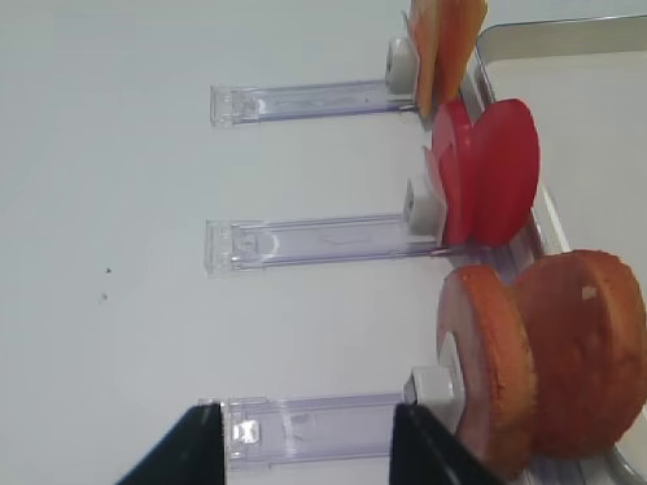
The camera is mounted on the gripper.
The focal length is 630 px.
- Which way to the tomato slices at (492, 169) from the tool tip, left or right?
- Right!
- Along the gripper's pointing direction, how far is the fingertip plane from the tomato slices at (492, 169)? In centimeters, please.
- Roughly 23.3 cm.
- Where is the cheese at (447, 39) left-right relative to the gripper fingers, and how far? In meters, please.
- Probably 0.096 m to the right.
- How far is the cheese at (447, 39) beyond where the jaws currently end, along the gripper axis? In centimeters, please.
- 34.1 cm ahead.
